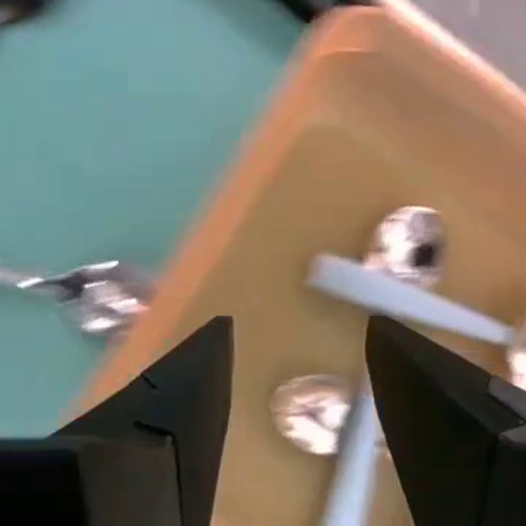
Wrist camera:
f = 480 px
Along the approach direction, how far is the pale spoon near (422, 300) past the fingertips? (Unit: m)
0.082
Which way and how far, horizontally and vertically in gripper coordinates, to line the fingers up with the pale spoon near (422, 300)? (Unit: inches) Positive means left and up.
[-2.1, -1.1]
